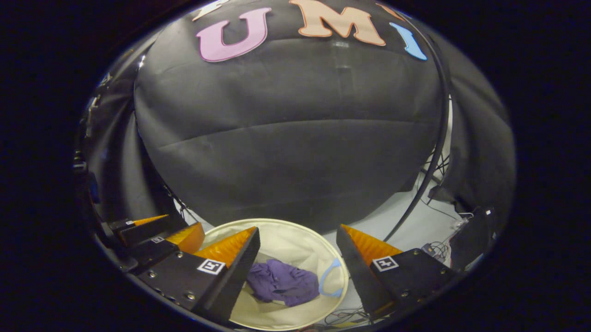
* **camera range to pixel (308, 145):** 488mm
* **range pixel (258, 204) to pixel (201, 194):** 258mm
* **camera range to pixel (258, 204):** 610mm
